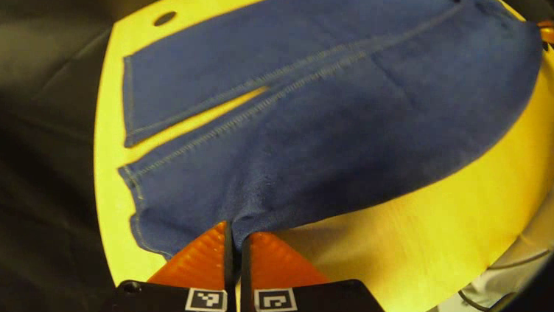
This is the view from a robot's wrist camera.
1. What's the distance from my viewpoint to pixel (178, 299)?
6 centimetres from the camera.
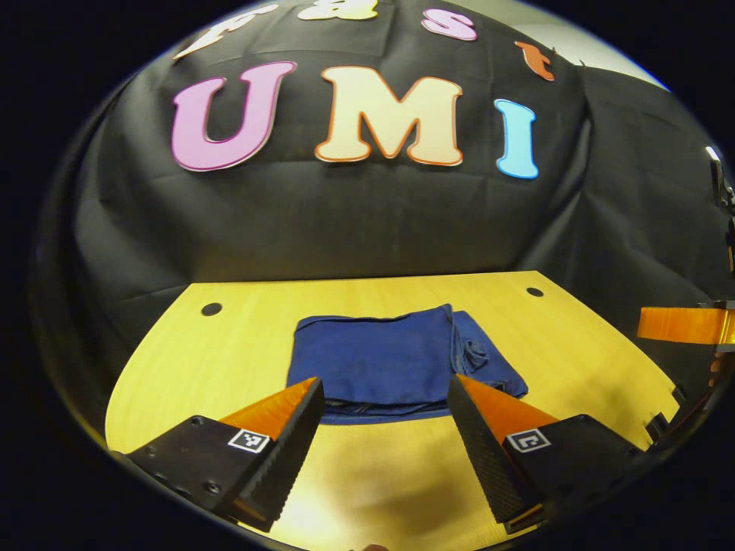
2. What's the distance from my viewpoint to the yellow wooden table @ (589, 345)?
34 centimetres from the camera.
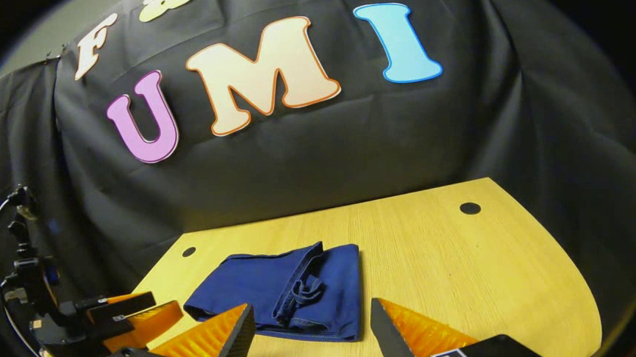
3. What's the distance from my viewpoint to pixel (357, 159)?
63 centimetres from the camera.
